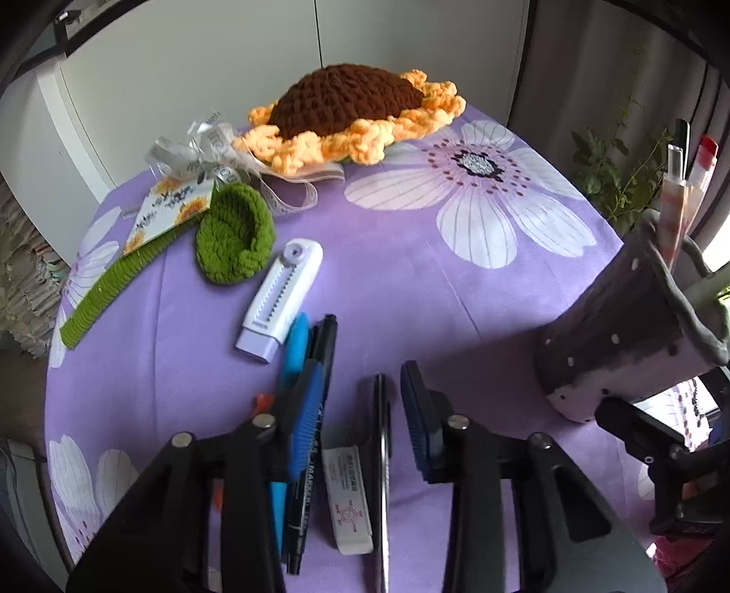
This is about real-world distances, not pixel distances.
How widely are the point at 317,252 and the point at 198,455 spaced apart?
0.425 ft

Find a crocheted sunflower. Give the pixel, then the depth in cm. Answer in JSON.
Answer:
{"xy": [356, 105], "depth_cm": 16.7}

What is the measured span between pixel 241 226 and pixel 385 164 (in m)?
0.14

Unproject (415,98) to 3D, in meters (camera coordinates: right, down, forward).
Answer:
(0.041, -0.167, 0.189)

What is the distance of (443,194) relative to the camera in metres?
0.21

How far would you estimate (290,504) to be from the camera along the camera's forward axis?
0.10 meters

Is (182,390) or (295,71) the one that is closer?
(182,390)

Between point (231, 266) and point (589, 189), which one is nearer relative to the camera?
point (231, 266)

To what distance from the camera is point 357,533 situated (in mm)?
90

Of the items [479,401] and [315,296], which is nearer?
[479,401]

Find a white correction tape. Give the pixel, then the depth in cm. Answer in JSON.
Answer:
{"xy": [283, 297], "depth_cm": 14.7}

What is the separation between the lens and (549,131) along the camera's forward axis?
1.854 feet

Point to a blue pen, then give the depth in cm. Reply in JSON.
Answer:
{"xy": [292, 347], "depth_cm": 13.8}

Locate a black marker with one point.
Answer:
(315, 438)

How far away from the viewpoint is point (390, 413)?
0.13 metres

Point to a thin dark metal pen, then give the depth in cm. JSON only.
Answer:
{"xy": [381, 438], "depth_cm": 11.5}

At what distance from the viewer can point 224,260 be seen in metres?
0.17

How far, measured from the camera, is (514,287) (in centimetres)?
16.4

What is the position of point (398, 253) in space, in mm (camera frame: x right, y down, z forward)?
(21, -28, 179)

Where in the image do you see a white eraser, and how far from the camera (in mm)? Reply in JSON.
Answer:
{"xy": [349, 493], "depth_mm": 99}

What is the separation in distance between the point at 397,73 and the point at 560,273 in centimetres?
56.8

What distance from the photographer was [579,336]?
0.10 metres

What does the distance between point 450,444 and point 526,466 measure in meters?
0.03
